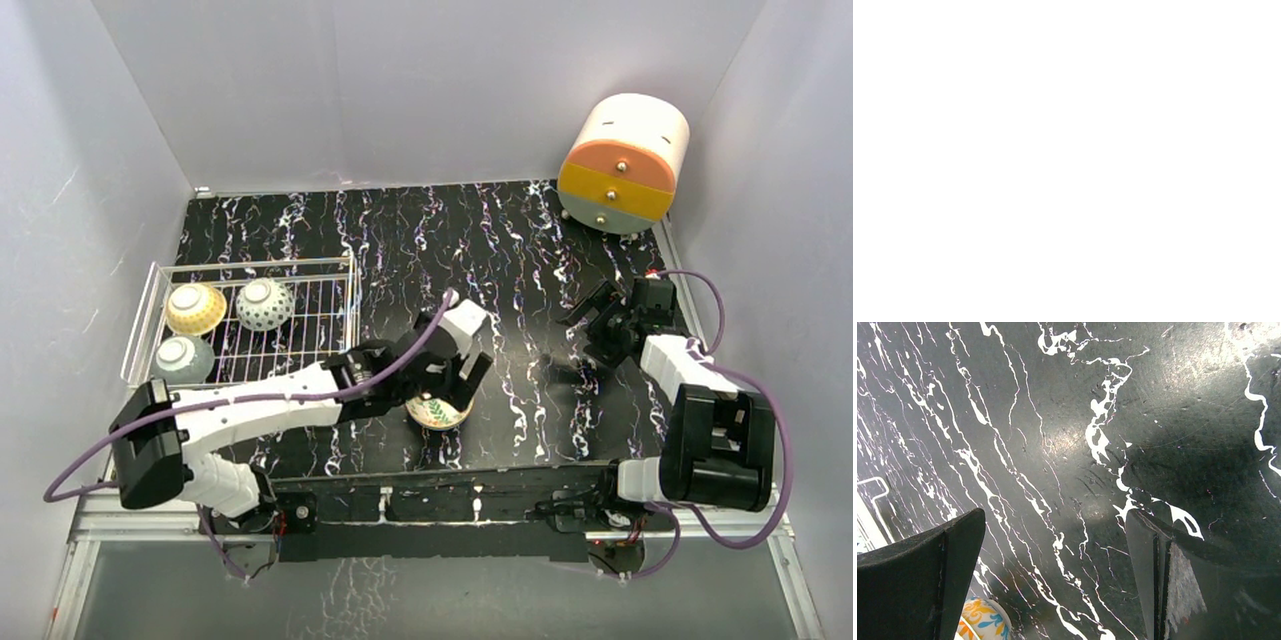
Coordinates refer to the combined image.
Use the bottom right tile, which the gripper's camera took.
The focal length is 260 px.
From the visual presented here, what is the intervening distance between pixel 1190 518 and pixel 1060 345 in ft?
0.44

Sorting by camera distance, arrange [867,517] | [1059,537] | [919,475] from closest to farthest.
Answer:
[1059,537]
[919,475]
[867,517]

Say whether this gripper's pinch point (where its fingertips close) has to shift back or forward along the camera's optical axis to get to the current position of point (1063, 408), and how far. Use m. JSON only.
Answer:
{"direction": "forward", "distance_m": 0.032}

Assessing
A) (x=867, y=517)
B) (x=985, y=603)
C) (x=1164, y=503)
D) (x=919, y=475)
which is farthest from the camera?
(x=867, y=517)

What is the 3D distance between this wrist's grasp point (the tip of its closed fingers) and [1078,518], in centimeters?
6.3

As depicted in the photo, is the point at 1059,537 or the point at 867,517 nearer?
the point at 1059,537

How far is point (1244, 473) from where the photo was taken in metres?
0.13

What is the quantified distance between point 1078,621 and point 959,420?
234 mm

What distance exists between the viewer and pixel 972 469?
276 mm

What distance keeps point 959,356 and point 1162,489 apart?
0.20 metres

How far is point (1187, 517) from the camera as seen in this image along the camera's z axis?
0.15 m

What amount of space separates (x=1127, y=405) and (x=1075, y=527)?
0.11m

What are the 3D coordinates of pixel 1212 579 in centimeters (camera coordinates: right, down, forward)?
(3.6, 2.4, 6.5)

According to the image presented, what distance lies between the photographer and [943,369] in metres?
0.25

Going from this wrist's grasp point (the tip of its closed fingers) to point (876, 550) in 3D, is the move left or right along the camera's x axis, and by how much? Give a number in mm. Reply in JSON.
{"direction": "left", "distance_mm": 54}

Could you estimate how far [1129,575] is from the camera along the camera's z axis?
198 mm

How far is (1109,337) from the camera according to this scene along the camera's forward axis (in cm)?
14.6

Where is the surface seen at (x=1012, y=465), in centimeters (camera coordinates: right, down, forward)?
(-5.1, -1.6, 23.4)

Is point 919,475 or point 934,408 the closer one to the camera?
point 934,408

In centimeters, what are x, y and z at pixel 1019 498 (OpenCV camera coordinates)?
(-4.7, 1.4, 24.5)

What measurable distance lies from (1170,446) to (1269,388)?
0.05m

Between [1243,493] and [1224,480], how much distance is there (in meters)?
0.01

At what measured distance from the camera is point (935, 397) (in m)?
0.27

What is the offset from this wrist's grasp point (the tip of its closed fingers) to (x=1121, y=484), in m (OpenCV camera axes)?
(0.042, -0.016, 0.025)

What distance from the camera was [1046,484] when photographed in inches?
8.57

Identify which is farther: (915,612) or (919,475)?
(919,475)

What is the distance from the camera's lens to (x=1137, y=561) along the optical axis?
0.13m
